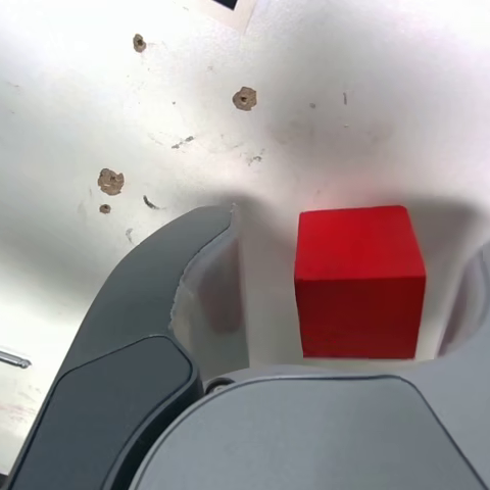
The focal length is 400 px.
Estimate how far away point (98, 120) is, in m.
0.146
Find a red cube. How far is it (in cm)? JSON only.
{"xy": [358, 264], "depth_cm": 12.4}
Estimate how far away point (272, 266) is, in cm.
17.5
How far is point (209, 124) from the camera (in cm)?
14.0
